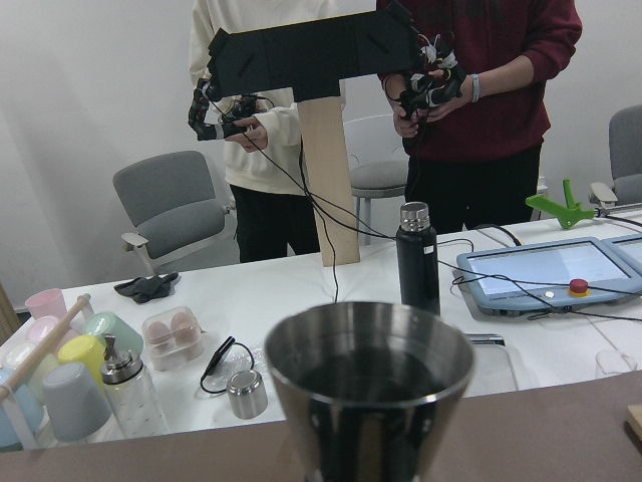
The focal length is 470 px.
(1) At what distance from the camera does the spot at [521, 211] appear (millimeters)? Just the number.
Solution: 1425
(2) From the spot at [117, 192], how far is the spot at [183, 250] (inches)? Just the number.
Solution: 15.8
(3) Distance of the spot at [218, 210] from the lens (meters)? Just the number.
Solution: 2.252
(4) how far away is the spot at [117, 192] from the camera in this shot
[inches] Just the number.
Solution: 78.2
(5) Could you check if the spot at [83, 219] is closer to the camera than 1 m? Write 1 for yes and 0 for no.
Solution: 0
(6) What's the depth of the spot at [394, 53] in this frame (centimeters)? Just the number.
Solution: 95.3
